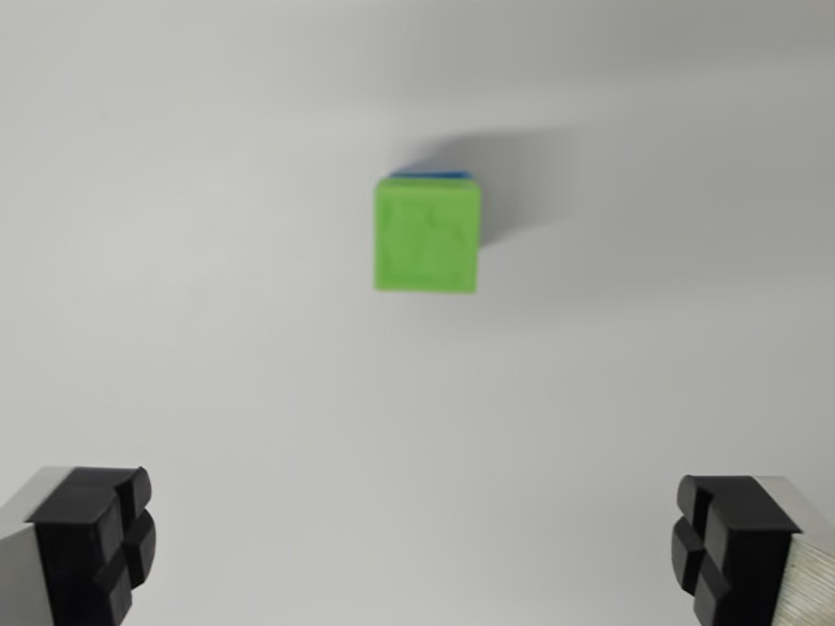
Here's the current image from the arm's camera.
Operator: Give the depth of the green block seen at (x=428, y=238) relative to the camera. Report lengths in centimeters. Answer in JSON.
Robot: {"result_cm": 34.0}
